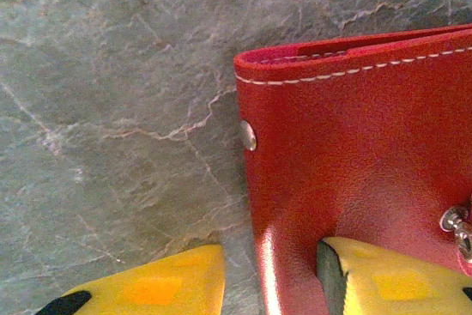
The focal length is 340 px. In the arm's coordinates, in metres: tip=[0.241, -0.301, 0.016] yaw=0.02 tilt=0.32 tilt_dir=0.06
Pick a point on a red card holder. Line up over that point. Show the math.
Red card holder: pixel (378, 168)
Spot straight below the gripper: (274, 251)
Gap right in the image ~ 0.024 m
Gap up in the image ~ 0.028 m
Image right, in the arm's axes = (cos(yaw), sin(yaw)) = (cos(0.02), sin(0.02)) = (1.000, 0.020)
Image up, in the arm's axes = (-sin(yaw), cos(yaw)) = (-0.020, 1.000)
Move = gap right * image right + gap up * image up = 0.024 * (1.000, 0.020) + 0.028 * (-0.020, 1.000) = (0.023, 0.028) m
Goal = tip + move = (0.241, -0.301) + (0.023, 0.028) = (0.264, -0.273) m
Length of the move = sqrt(0.023**2 + 0.028**2) = 0.036 m
Lined up already (within 0.02 m)? 0.036 >= 0.02, so no
